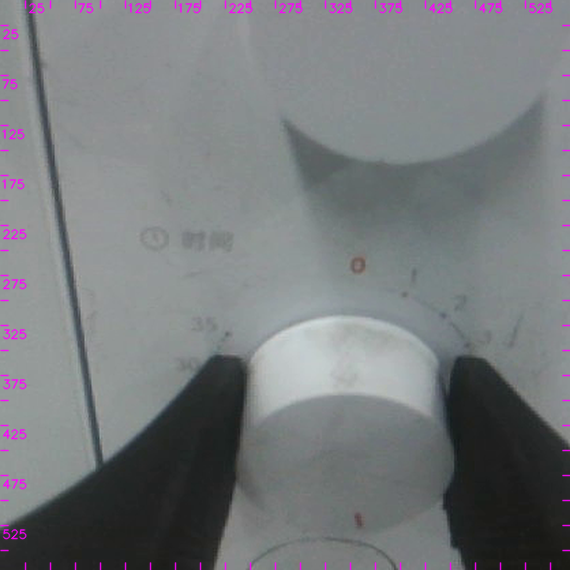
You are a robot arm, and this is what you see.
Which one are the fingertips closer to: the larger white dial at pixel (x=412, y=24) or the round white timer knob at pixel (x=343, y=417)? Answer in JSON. {"value": "round white timer knob"}
